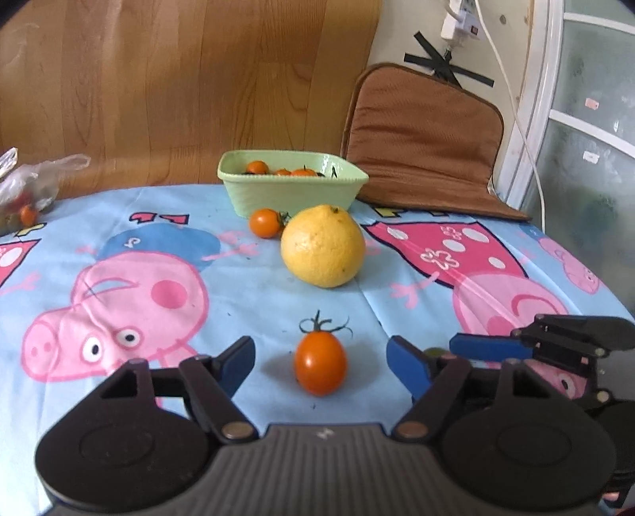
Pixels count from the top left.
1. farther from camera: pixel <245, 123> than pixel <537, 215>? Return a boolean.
false
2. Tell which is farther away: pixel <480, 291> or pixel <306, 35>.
Pixel <306, 35>.
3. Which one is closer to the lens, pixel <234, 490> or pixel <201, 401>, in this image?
Looks like pixel <234, 490>.
